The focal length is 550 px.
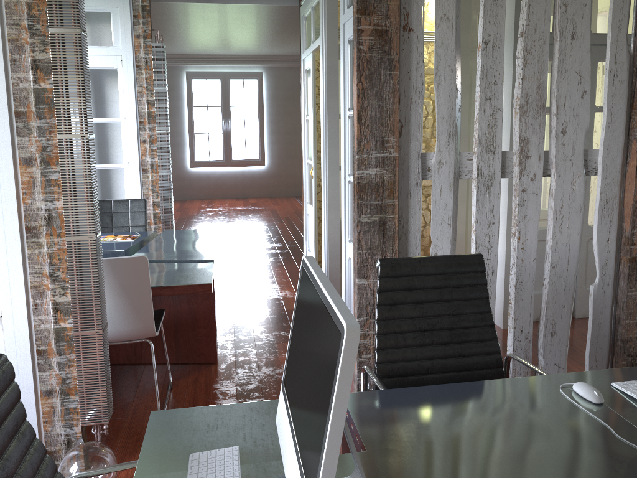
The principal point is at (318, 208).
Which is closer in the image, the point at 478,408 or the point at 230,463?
the point at 230,463

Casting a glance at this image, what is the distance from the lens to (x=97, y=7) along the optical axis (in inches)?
195

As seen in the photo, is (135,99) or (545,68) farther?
(135,99)

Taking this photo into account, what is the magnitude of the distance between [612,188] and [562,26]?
766mm

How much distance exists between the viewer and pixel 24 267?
2.21 metres

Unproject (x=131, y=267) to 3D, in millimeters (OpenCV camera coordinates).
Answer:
(-886, 280, 2610)

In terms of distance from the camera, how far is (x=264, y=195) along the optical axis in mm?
12041

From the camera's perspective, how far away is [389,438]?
139 cm

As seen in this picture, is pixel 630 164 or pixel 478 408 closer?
pixel 478 408

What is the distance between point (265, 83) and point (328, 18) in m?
7.51

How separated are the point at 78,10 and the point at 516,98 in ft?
5.93

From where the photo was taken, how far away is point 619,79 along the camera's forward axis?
8.03 feet

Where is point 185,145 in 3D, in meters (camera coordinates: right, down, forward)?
(-2.80, -1.31, 11.62)

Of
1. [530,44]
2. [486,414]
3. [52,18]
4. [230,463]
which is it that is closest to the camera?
[230,463]

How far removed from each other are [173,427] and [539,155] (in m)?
1.86

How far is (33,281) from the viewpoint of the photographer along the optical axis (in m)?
2.20

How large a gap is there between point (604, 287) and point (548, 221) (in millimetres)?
438

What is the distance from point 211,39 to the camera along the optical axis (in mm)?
9371

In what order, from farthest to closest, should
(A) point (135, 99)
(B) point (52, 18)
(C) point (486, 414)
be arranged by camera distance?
(A) point (135, 99) → (B) point (52, 18) → (C) point (486, 414)

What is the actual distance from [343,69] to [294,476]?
3017mm

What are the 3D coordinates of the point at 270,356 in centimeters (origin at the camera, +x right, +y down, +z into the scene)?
(-32, 99, 368)

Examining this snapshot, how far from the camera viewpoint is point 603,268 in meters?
2.57

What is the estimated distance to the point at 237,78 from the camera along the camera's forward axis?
452 inches
